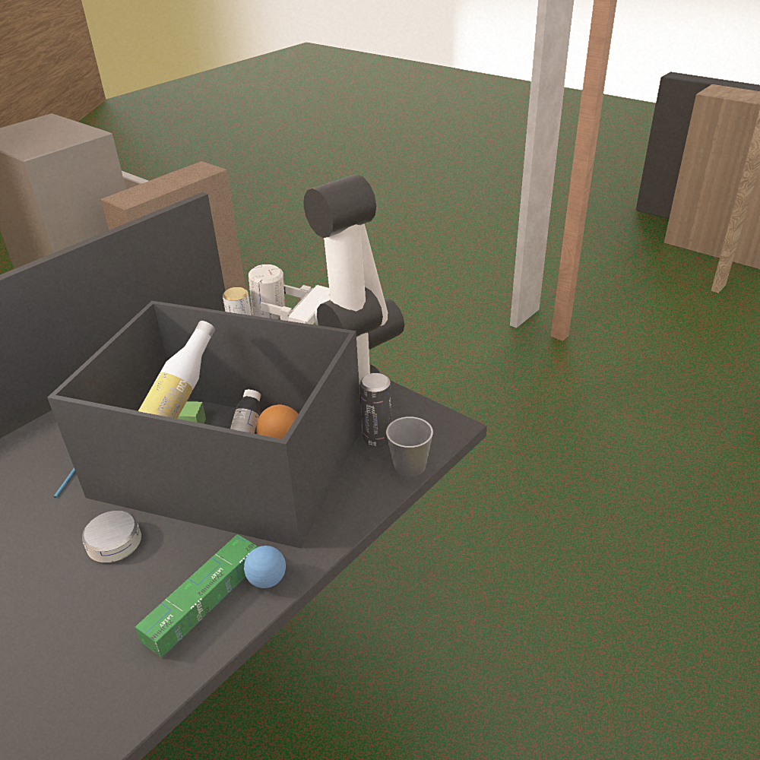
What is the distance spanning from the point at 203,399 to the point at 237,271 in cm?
148.9

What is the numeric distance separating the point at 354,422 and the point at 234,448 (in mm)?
314

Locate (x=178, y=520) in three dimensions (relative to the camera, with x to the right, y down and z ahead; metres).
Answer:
(-0.334, 0.232, 1.224)

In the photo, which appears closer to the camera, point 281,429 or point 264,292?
point 281,429

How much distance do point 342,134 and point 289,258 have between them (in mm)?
1714

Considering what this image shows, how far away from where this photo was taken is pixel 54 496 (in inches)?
50.13

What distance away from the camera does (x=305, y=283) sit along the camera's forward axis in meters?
3.205

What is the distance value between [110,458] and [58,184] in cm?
160.2

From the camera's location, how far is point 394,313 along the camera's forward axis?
1534mm

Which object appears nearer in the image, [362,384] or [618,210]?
[362,384]

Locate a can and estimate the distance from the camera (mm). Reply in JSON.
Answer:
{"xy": [375, 408], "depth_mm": 1294}

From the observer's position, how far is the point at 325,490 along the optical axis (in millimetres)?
1241

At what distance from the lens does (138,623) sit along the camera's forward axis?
102.2 cm

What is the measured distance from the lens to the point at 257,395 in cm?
133.3

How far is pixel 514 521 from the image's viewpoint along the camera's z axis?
6.817 ft

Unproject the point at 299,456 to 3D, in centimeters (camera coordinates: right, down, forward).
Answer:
(-12.0, 11.3, 109.4)

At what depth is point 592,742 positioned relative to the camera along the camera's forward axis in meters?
1.575

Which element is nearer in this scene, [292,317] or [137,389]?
[137,389]
